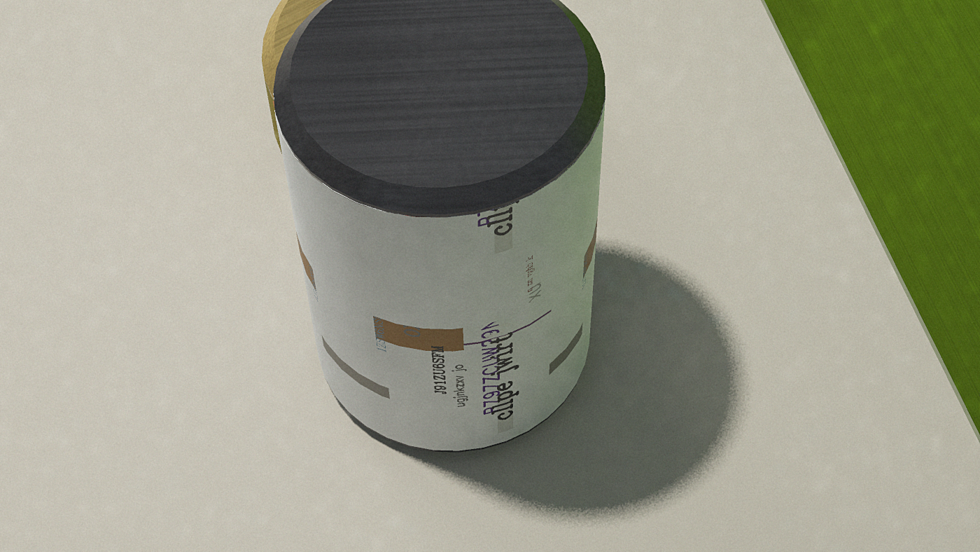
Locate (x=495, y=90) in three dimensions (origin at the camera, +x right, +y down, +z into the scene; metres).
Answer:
(0.001, -0.041, 0.368)

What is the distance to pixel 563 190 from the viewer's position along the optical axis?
0.366 metres

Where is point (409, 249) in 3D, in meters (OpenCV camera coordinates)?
(-0.017, -0.006, 0.365)

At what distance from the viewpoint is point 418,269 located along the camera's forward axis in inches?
14.57

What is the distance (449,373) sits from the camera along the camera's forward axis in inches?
15.94

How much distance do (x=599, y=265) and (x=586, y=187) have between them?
0.100 m

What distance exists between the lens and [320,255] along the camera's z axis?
38.7cm

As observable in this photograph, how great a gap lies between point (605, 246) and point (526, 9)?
11.3 cm

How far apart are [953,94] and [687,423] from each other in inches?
32.42

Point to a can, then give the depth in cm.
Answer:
(445,209), 35.3 cm

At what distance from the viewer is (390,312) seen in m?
0.387

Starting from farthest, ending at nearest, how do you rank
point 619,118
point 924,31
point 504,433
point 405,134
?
1. point 924,31
2. point 619,118
3. point 504,433
4. point 405,134

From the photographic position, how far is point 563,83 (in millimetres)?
369

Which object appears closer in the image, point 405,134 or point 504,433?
point 405,134

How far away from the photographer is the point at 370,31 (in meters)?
0.379

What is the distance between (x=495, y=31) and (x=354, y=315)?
0.245 feet

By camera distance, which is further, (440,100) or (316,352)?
(316,352)

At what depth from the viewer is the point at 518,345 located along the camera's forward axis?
0.403 m
